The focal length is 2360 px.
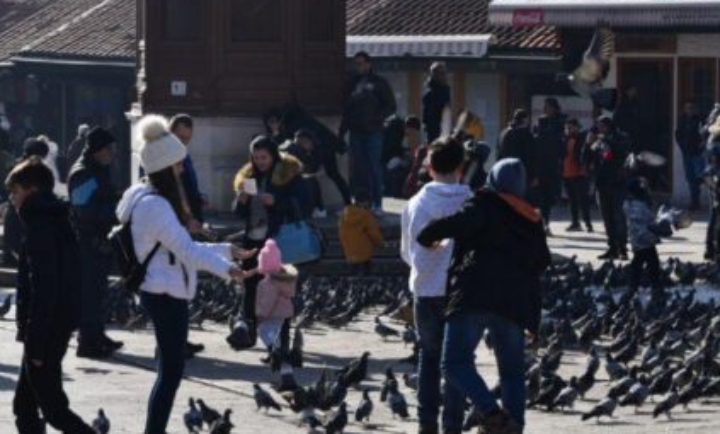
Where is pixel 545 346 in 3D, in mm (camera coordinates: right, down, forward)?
(1366, 953, 17461)

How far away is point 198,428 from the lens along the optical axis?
1335cm

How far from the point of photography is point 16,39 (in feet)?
149

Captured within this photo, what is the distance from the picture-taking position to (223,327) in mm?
19147

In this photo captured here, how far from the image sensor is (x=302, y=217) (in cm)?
1735

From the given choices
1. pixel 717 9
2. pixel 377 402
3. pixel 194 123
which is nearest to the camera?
pixel 377 402

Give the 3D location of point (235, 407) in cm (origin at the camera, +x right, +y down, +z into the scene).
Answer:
(-78, 119, 1474)

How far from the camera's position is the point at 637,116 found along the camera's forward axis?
1400 inches

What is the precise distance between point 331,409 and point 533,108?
23361 millimetres

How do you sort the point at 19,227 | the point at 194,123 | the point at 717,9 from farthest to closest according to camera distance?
1. the point at 717,9
2. the point at 194,123
3. the point at 19,227

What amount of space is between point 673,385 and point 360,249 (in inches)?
135

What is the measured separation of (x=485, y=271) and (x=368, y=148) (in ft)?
48.0

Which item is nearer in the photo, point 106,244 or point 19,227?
point 106,244

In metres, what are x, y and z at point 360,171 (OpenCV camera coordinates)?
(0.00, -0.52, 26.61)

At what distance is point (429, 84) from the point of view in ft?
88.5

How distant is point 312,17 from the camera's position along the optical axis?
86.3 ft

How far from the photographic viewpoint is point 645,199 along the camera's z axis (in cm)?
2135

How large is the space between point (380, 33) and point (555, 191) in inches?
419

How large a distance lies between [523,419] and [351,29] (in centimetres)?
2740

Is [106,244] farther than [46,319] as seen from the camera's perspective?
Yes

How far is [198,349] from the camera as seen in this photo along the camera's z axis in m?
17.5

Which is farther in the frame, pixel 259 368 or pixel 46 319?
pixel 259 368

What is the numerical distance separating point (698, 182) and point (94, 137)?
18.3 metres
